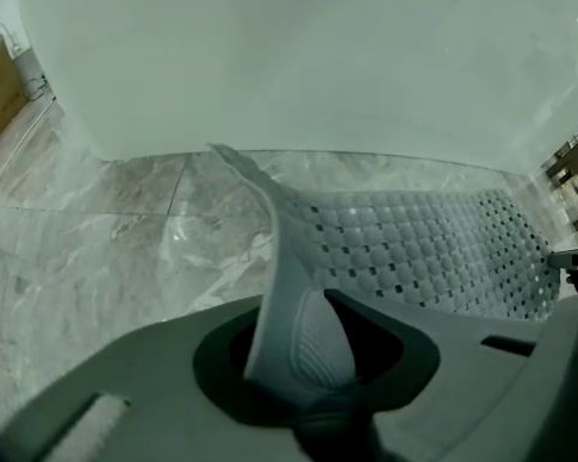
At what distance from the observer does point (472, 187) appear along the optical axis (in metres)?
0.267

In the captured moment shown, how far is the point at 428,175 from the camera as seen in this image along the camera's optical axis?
265 mm

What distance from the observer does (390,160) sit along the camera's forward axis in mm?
269

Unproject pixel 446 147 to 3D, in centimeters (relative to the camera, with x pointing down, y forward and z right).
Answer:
(-16.7, 26.3, 32.6)

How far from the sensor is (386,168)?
0.854ft

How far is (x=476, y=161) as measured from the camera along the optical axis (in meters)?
0.289

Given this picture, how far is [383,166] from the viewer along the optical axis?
0.261 m

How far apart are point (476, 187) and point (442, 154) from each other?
0.116 metres

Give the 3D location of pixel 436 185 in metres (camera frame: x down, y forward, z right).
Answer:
(-0.077, 0.257, 0.270)

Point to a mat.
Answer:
(293, 295)

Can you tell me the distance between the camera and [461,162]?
294 mm

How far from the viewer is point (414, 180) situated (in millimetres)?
256
